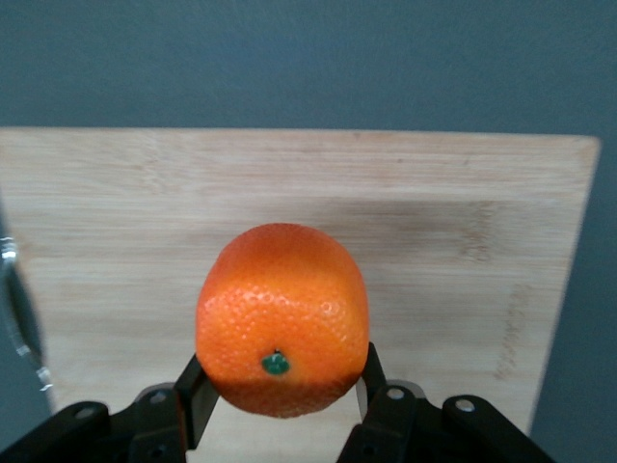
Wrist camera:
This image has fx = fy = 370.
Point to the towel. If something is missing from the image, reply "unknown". unknown
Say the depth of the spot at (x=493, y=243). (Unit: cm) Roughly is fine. Looks like 21 centimetres.
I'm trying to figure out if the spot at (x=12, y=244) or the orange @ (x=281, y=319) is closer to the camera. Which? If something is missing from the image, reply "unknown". Closer: the orange @ (x=281, y=319)
